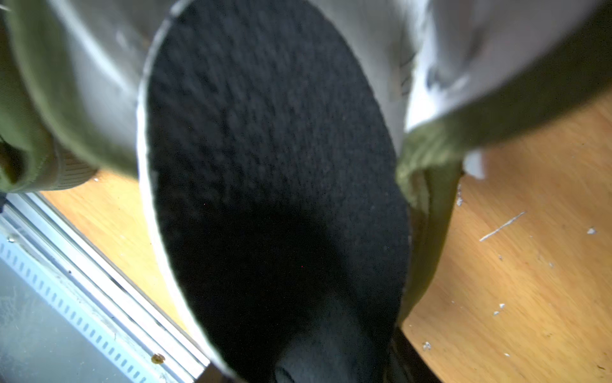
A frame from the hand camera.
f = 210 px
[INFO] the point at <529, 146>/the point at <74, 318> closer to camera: the point at <529, 146>
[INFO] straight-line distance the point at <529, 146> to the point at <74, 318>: 51.4 cm
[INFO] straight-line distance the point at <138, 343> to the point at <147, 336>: 2.0 cm
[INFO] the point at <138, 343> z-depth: 27.4 cm
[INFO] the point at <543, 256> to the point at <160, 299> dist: 35.6 cm
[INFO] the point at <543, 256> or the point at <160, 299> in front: the point at <543, 256>
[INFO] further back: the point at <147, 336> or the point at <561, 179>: the point at <147, 336>
